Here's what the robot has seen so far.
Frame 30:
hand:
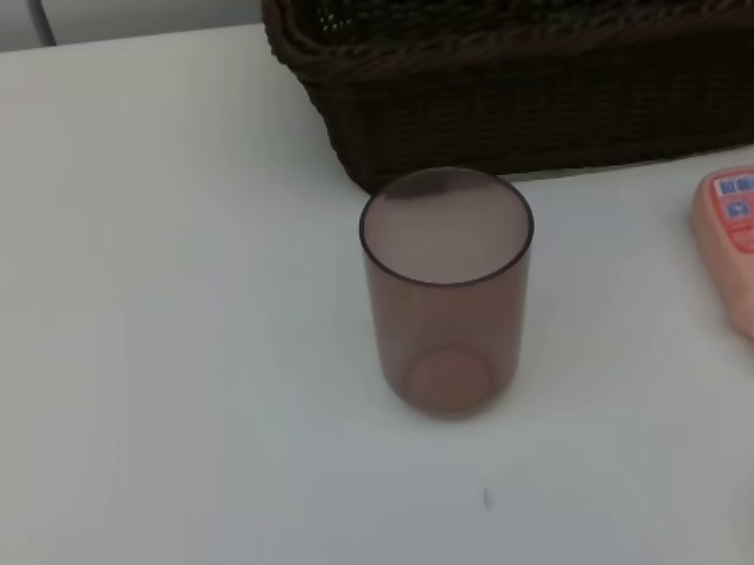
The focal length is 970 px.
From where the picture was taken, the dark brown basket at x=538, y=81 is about 47 cm away.
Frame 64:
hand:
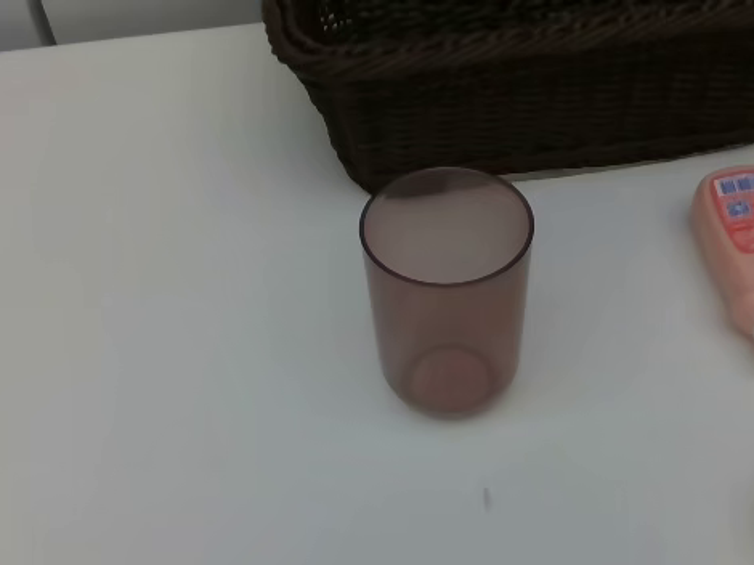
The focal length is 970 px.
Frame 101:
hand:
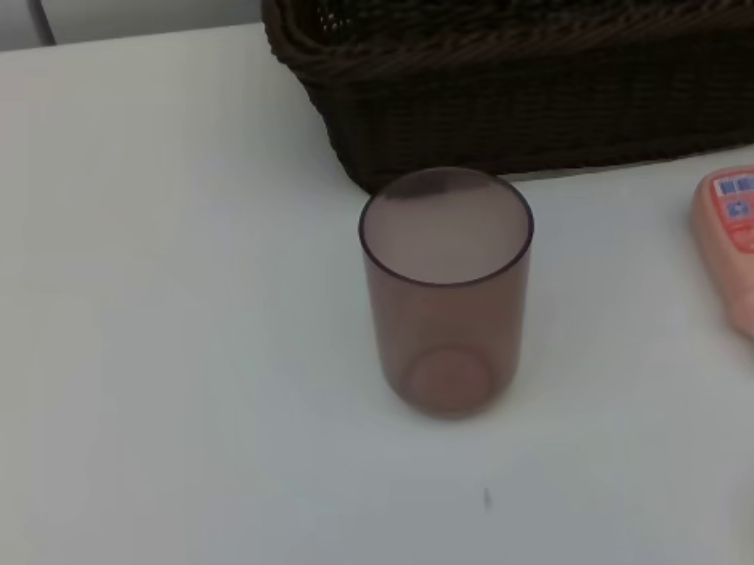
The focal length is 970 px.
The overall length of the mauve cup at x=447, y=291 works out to 11 cm.
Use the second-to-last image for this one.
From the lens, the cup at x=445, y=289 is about 36 cm away.
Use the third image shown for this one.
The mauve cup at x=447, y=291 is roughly 6 cm across.
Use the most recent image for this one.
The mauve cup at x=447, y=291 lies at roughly 36 cm from the camera.
